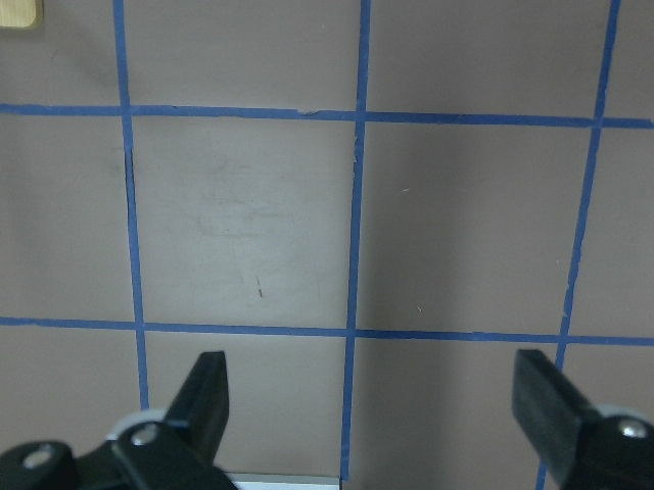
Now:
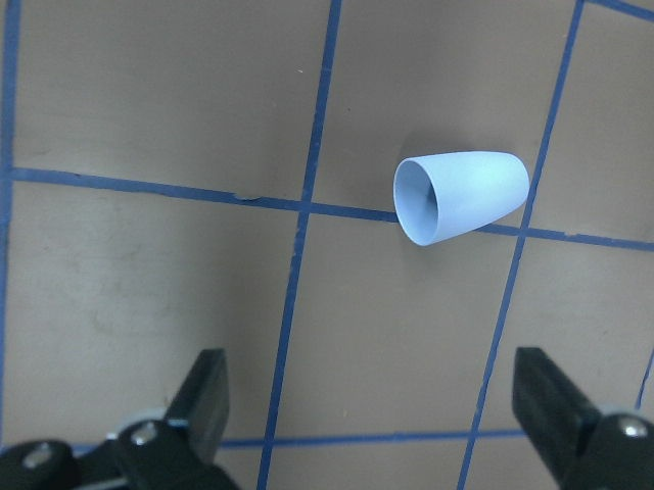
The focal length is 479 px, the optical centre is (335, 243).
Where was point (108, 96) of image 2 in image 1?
[190, 38]
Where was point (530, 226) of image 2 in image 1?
[606, 115]
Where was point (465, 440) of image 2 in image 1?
[554, 343]
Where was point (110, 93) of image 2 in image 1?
[192, 36]
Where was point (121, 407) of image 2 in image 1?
[225, 298]
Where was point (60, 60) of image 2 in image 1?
[154, 15]
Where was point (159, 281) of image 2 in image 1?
[244, 190]
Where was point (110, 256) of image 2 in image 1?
[205, 171]
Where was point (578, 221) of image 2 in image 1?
out of view
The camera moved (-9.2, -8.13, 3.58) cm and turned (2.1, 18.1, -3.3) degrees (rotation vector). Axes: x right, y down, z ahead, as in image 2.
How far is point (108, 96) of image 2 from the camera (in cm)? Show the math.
Same point in image 1: (190, 38)
Lens distortion: small
Without the rotation = (190, 38) rotated by (-2.1, -18.1, 3.3) degrees = (19, 14)
Parallax in x = 19 - 108 = -89 px
Pixels from centre = 19 - 335 = -316 px
Depth = (focal length * move right - pixels from centre * move ahead) / parallax = (479 * (-9.2) - (-316) * 3.58) / (-89) = (-4406.8 - (-1131.28)) / (-89) = -3275.52 / (-89) = 36.8 cm
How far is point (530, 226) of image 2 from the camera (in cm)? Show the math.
Same point in image 1: (606, 115)
Lens distortion: small
Without the rotation = (606, 115) rotated by (-2.1, -18.1, 3.3) degrees = (436, 157)
Parallax in x = 436 - 530 = -94 px
Pixels from centre = 436 - 335 = 101 px
Depth = (focal length * move right - pixels from centre * move ahead) / parallax = (479 * (-9.2) - 101 * 3.58) / (-94) = (-4406.8 - 361.58) / (-94) = -4768.38 / (-94) = 50.7 cm
